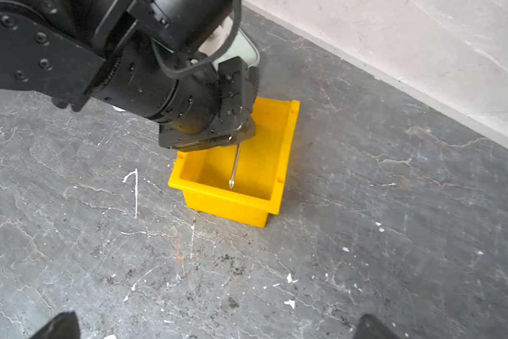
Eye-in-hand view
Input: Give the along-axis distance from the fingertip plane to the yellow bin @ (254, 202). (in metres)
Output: The yellow bin @ (254, 202) is 0.181 metres ahead.
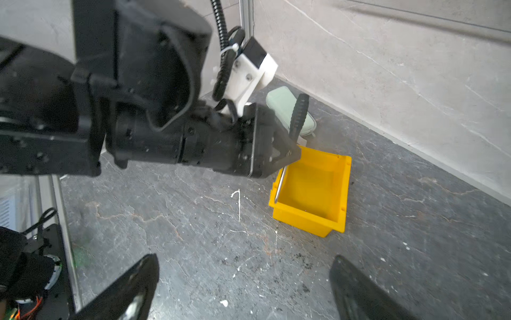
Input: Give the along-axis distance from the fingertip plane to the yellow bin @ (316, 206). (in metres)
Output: The yellow bin @ (316, 206) is 0.227 metres ahead.
